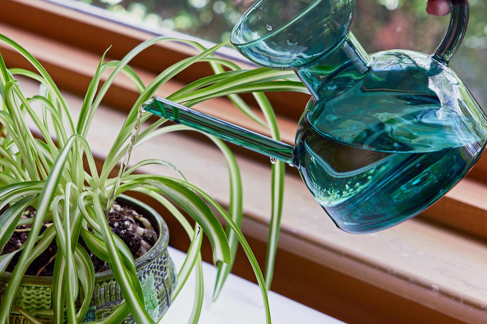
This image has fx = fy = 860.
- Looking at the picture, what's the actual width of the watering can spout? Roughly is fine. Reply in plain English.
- Looks like 1 cm.
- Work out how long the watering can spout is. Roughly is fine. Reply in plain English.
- Looks like 10 cm.
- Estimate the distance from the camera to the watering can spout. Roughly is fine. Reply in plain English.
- 55 cm from the camera.
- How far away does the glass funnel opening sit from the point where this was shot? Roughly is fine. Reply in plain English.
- About 50 cm from the camera.
